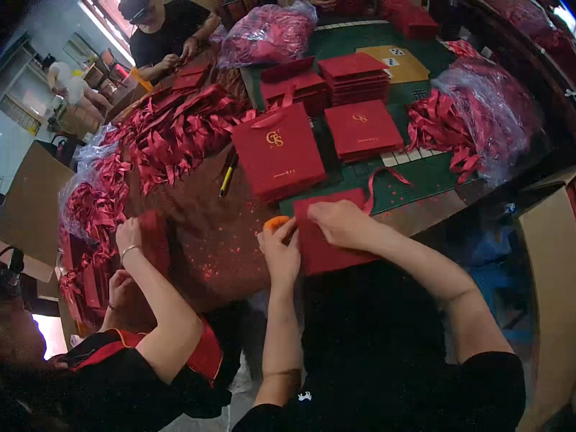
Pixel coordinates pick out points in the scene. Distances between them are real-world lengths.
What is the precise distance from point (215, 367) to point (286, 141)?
56.7 centimetres

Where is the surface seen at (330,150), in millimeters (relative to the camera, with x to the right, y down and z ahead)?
(87, -136, 440)

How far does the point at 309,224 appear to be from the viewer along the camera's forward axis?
0.386 metres

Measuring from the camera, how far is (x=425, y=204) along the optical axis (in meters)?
0.372

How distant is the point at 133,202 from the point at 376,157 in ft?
2.373

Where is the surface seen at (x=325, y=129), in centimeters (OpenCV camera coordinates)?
(7.9, -18.8, 45.2)

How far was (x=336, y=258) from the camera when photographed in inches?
14.55

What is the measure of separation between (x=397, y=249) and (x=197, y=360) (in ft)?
1.703

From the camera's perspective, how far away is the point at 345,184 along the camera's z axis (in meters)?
0.424

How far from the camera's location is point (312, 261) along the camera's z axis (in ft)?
1.235

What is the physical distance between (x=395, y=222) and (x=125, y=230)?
56.9 centimetres

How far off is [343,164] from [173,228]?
0.443 metres

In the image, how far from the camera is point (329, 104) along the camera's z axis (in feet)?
1.524

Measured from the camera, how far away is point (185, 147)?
52.4 centimetres

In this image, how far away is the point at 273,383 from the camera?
30.0cm

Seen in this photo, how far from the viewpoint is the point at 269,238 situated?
38.5 cm

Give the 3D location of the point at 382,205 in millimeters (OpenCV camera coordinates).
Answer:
(178, -20, 391)
